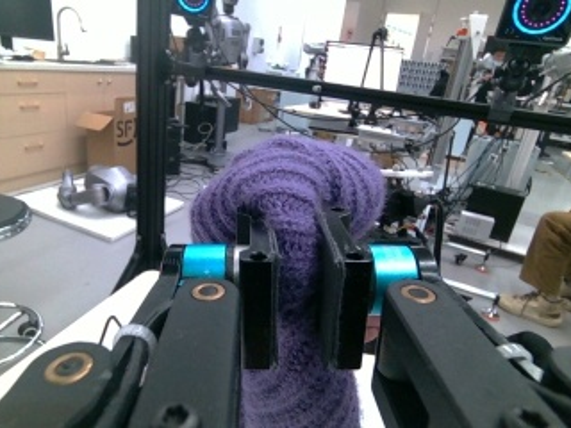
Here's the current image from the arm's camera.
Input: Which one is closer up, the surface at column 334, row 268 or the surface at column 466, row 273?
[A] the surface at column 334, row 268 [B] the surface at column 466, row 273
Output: [A]
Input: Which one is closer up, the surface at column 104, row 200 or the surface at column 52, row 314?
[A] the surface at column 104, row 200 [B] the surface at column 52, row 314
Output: [B]
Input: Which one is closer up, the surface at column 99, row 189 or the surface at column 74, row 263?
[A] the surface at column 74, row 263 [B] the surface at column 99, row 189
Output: [A]
